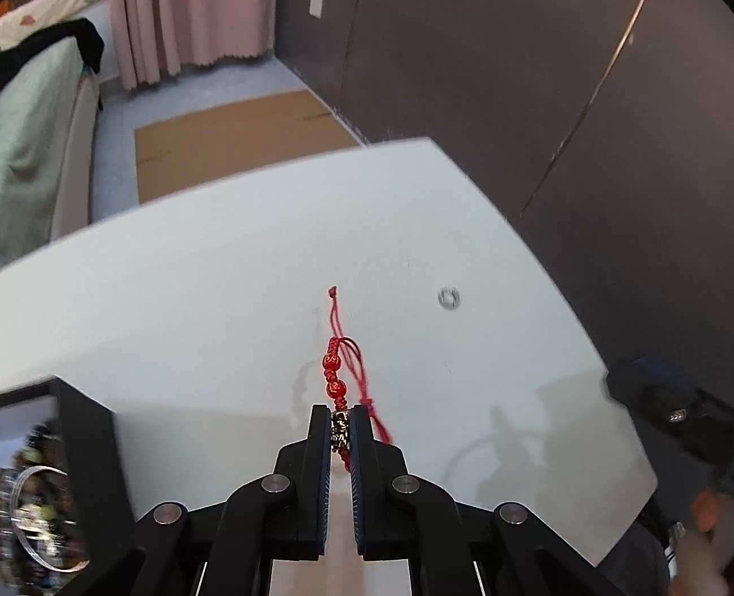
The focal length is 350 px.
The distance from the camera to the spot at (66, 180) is 48.2 cm.
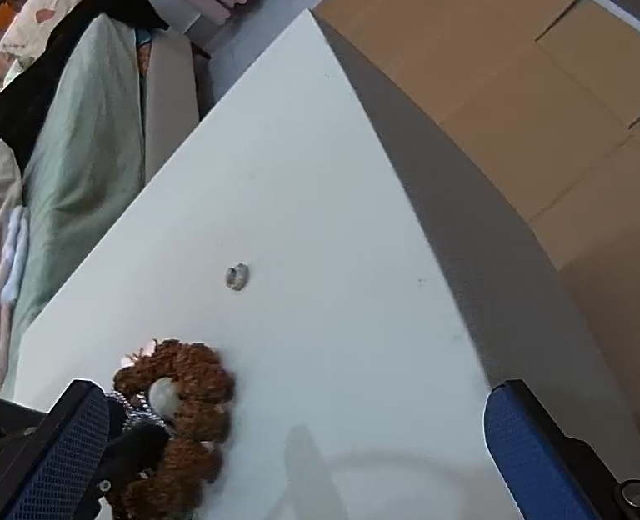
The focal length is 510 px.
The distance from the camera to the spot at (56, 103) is 101.0 cm.
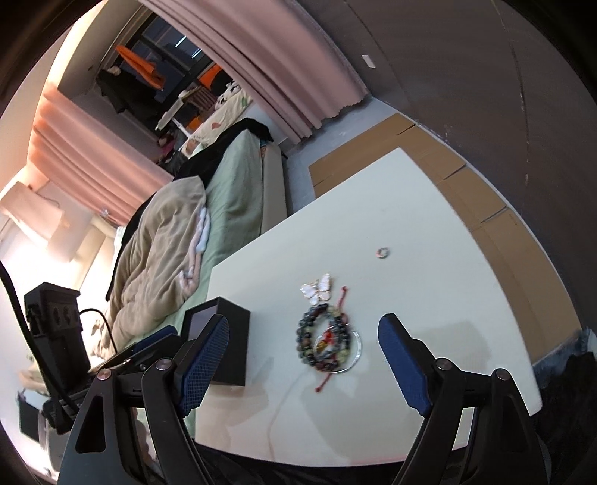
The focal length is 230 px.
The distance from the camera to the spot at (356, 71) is 120.4 cm.
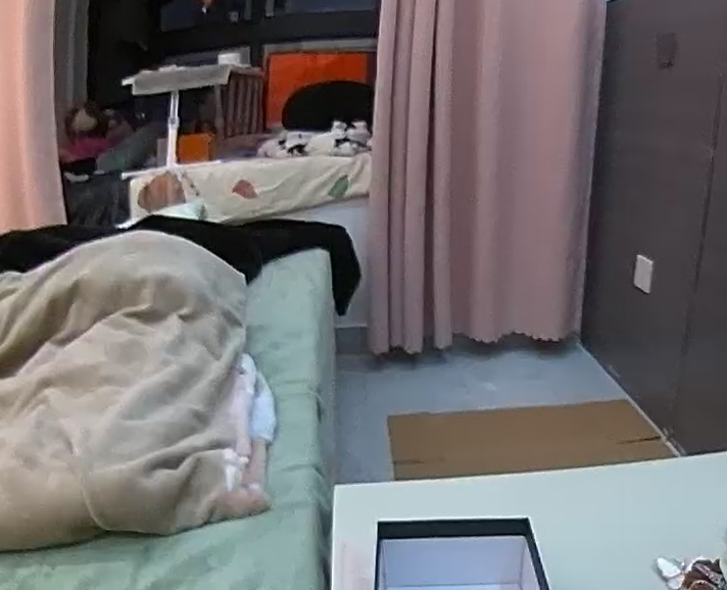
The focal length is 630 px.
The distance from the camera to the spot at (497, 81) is 176.6 cm.
